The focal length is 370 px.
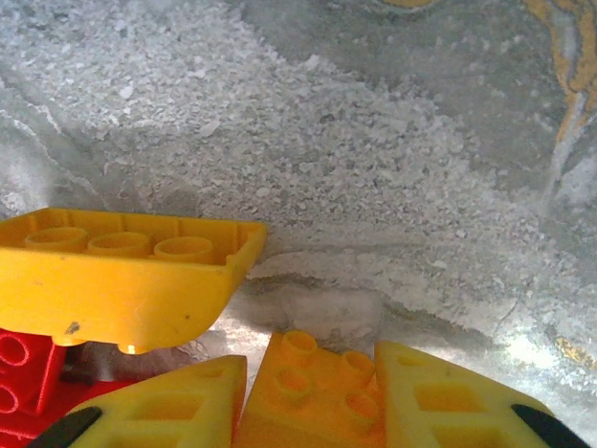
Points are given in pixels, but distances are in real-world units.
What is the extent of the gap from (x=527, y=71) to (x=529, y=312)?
0.058m

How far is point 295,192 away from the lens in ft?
0.310

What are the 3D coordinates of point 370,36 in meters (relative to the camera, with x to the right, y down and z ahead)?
(0.016, -0.042, 0.082)

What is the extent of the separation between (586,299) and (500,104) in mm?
53

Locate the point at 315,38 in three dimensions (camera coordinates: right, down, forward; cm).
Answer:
(0.4, -4.2, 8.4)

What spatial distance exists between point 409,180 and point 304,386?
0.054 metres

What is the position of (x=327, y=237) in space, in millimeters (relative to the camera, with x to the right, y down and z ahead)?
(8, 4, 97)

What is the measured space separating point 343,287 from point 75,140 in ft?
0.267

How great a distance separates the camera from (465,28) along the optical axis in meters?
0.079

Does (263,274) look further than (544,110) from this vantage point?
Yes

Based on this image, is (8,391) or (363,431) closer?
(363,431)

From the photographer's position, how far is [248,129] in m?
0.092

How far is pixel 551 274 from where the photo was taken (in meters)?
0.091

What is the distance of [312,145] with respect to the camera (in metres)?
0.091

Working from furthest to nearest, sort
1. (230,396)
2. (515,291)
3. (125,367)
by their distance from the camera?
(125,367) → (515,291) → (230,396)

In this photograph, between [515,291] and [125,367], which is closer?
[515,291]

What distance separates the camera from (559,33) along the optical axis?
0.077 meters

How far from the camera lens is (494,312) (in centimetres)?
9.6

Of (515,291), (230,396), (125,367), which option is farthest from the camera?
(125,367)

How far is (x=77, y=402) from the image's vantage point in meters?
0.110

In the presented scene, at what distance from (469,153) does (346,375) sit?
6.0 cm

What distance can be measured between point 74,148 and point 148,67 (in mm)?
31

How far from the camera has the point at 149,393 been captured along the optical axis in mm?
70
